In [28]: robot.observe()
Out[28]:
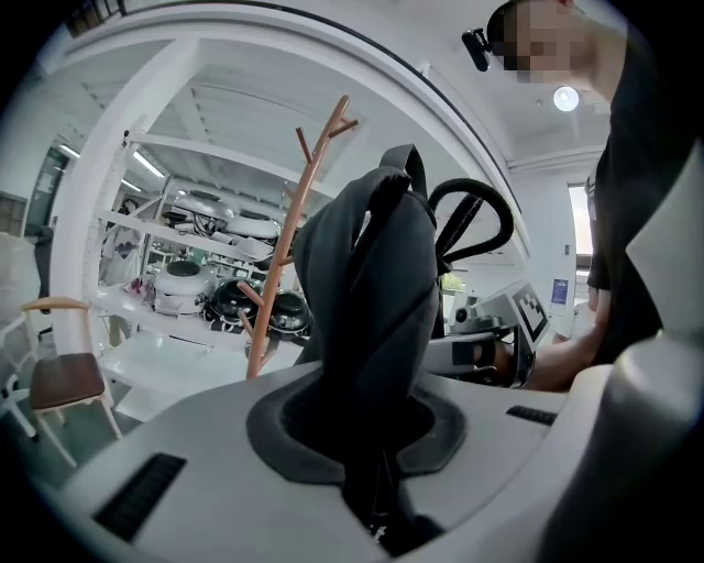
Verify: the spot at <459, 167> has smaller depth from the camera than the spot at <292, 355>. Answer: No.
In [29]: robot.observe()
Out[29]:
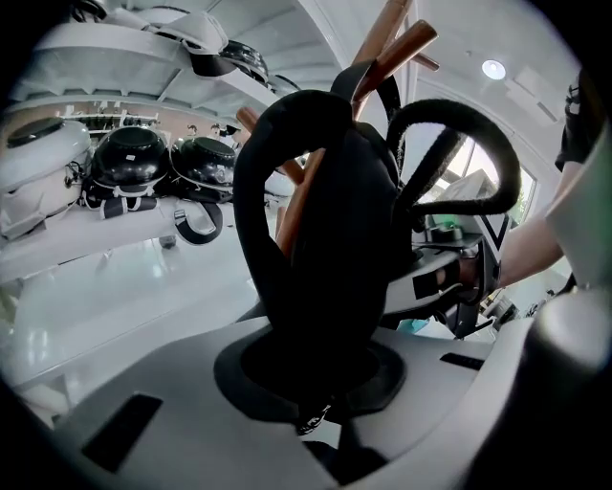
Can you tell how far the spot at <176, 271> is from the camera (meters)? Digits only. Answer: 0.677
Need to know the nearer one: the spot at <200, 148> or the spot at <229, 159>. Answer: spot at <200, 148>
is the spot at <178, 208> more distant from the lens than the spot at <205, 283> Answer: No.
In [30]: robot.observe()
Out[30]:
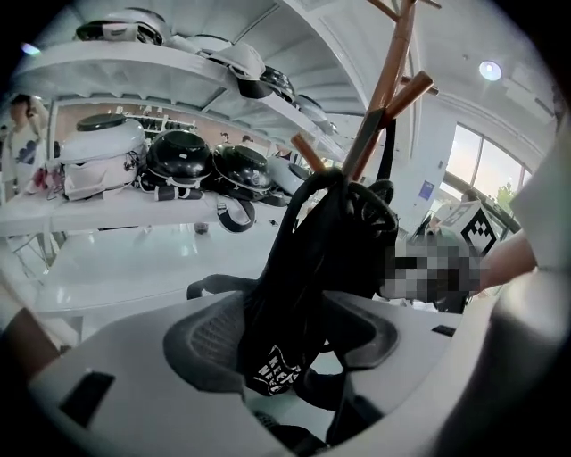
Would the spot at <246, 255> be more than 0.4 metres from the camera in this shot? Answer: Yes.
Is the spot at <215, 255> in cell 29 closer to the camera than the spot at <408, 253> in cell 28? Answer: No.
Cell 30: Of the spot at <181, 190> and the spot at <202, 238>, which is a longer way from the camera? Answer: spot at <202, 238>
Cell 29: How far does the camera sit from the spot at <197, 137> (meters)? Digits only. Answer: 0.441
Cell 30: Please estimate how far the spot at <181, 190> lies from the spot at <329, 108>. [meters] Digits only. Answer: 1.513
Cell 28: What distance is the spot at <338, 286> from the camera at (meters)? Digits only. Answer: 0.080
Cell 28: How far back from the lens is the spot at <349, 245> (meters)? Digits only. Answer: 0.079
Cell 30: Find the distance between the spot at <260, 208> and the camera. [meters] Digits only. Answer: 0.652
